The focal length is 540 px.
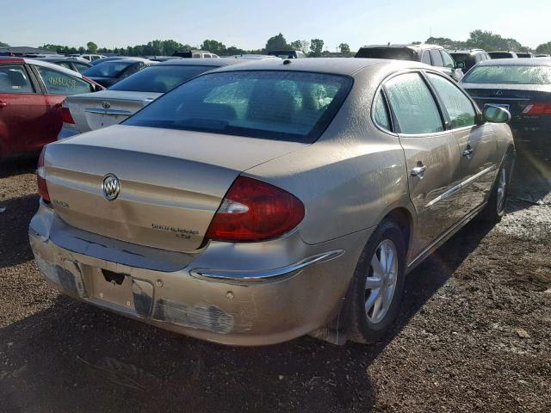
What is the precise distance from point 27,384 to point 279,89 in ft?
6.73

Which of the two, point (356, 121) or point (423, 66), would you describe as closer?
point (356, 121)

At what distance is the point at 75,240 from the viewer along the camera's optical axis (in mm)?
2627

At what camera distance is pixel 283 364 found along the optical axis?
2.85m

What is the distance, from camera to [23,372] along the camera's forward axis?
274 cm

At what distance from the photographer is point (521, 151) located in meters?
8.12

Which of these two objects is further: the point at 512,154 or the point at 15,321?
the point at 512,154

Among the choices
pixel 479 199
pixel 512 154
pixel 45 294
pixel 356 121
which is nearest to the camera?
pixel 356 121

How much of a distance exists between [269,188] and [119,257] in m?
0.77

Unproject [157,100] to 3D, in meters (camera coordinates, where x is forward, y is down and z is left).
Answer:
(3.56, -0.70, 0.78)

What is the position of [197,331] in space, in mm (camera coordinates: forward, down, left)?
(2369, 549, 342)

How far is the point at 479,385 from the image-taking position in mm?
2697

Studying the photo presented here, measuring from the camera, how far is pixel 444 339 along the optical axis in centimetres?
313

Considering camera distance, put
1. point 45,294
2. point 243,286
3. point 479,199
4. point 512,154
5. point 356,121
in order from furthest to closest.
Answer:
point 512,154 > point 479,199 > point 45,294 > point 356,121 > point 243,286

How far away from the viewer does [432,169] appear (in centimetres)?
337

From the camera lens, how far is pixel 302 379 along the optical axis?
2713 millimetres

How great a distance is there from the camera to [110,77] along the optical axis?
11.9 m

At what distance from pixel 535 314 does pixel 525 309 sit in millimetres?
77

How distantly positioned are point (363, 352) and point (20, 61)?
6164 millimetres

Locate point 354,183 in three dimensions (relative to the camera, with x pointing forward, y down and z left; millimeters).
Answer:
(2578, -109, -376)

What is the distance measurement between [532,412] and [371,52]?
10.7 m

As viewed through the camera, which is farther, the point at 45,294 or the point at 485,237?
the point at 485,237

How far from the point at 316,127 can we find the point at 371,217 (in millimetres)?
538
